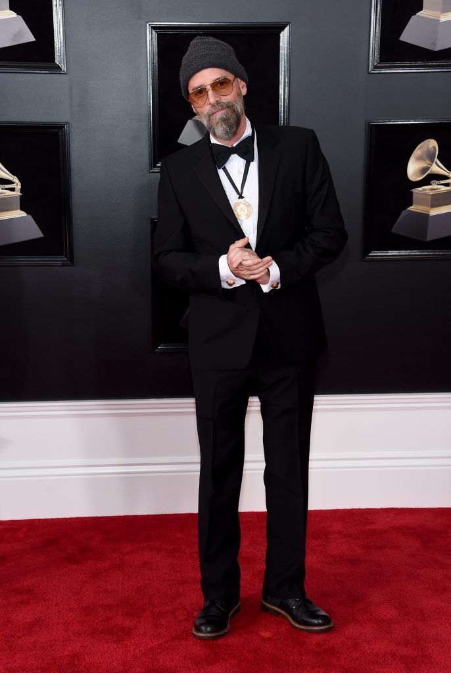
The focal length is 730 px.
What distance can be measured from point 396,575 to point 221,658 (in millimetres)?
930

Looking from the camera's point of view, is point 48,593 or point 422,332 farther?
point 422,332

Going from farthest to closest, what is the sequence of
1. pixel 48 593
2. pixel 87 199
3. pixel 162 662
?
pixel 87 199
pixel 48 593
pixel 162 662

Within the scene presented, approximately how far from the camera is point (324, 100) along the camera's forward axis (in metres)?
3.46

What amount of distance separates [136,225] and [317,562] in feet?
5.76

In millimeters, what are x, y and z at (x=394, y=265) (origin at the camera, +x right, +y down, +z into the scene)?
(835, -349, 3623)

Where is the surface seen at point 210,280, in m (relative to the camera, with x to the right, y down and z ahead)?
(-0.05, -0.19, 2.47)

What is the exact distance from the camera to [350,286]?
3.62 meters

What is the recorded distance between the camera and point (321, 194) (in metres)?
2.56

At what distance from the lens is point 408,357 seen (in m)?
3.71

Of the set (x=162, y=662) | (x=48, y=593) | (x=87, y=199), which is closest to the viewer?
(x=162, y=662)

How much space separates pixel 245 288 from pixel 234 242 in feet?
0.54

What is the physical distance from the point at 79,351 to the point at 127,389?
0.30 meters

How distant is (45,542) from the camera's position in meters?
3.41

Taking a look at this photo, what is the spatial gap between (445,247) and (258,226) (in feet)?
4.86

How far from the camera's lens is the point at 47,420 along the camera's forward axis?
3.64 meters

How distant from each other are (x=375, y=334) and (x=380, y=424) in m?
0.47

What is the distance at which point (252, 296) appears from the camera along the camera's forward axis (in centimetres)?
253

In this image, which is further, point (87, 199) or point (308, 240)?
point (87, 199)

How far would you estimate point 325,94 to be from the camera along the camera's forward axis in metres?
3.46

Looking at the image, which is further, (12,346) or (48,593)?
(12,346)

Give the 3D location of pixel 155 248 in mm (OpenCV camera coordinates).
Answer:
(-256, -320, 2680)

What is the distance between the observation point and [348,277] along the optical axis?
3613mm
